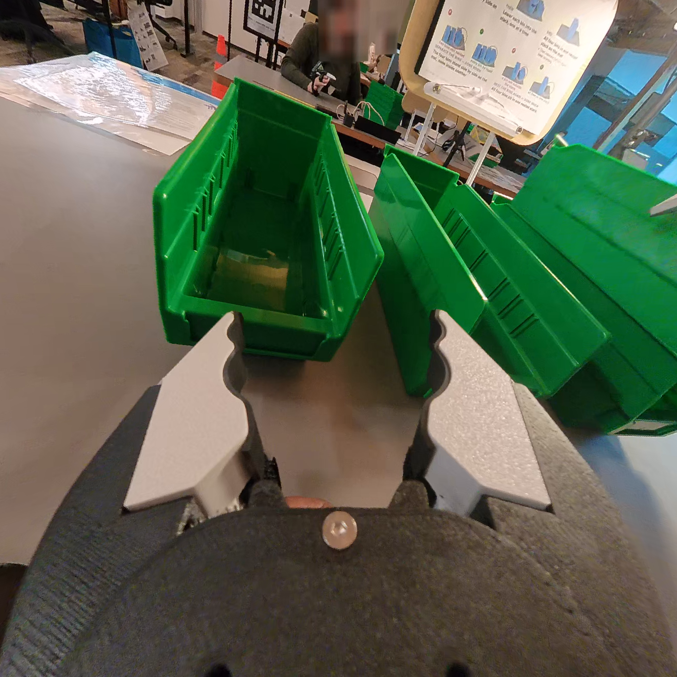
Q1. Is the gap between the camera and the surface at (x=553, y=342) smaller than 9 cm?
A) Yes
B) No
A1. B

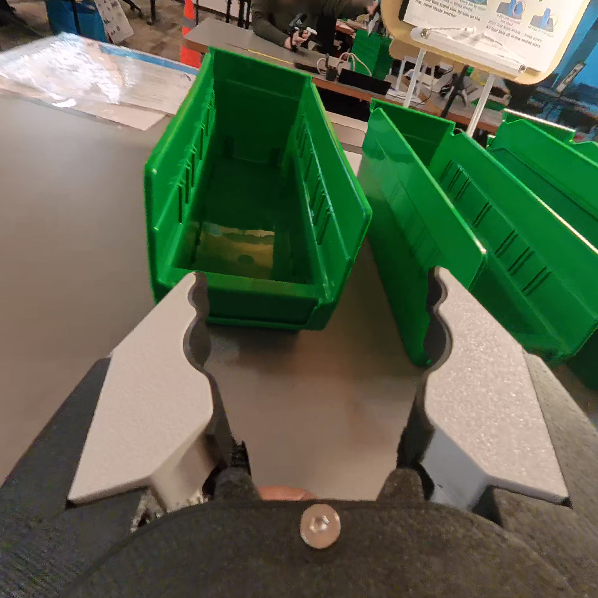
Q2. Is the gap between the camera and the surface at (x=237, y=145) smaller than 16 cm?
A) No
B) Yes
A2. A

